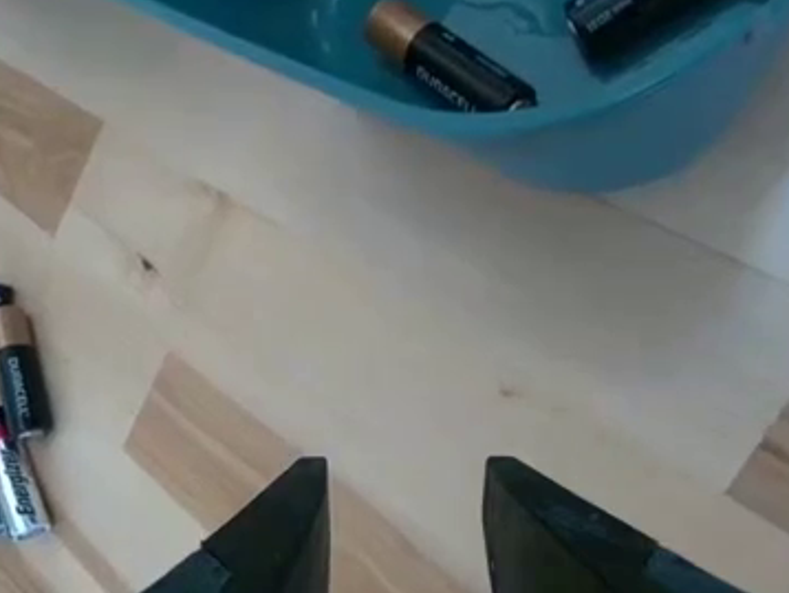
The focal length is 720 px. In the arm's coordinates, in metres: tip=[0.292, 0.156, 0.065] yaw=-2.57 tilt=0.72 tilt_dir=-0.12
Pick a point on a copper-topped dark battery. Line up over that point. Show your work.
Copper-topped dark battery: at (448, 67)
Where the gripper would land: (545, 471)
Gap right in the image ≈ -0.017 m
Gap up in the image ≈ 0.096 m
Image right, in the arm's axes = (cos(yaw), sin(yaw)) = (cos(-2.57), sin(-2.57)) = (-0.841, -0.541)
Image up, in the arm's axes = (-sin(yaw), cos(yaw)) = (0.541, -0.841)
Move = gap right × image right + gap up × image up = -0.017 × (-0.841, -0.541) + 0.096 × (0.541, -0.841) = (0.066, -0.072) m
Target = tip + move = (0.292, 0.156) + (0.066, -0.072) = (0.358, 0.084) m
Length of the move = √(0.066² + (-0.072)²) = 0.098 m
Lined up before moving (within 0.02 m)? 0.098 ≥ 0.02, so no
